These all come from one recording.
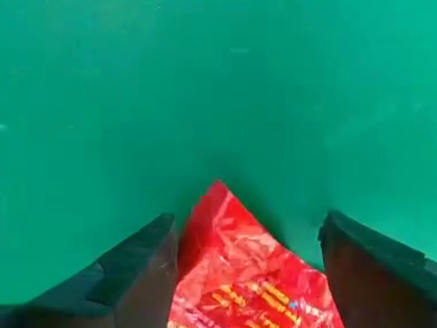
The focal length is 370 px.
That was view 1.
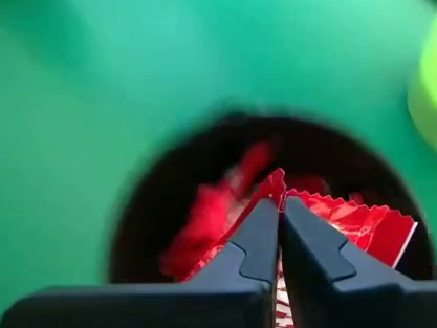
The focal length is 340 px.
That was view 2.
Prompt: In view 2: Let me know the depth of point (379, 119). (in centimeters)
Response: 28.0 centimeters

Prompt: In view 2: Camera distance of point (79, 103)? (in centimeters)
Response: 32.9 centimeters

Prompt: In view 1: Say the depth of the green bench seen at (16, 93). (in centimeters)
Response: 11.2 centimeters

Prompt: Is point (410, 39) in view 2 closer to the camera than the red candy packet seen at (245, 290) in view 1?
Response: No

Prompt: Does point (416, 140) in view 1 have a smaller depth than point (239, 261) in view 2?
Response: No

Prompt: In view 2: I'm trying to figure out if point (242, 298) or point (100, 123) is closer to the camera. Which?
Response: Point (242, 298)

